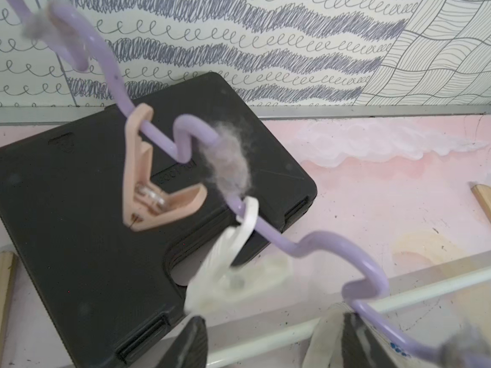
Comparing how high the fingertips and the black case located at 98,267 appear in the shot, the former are lower.
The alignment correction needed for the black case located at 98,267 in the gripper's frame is 12.4 cm to the left and 6.1 cm down.
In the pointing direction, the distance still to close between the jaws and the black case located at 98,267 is 8.8 cm.
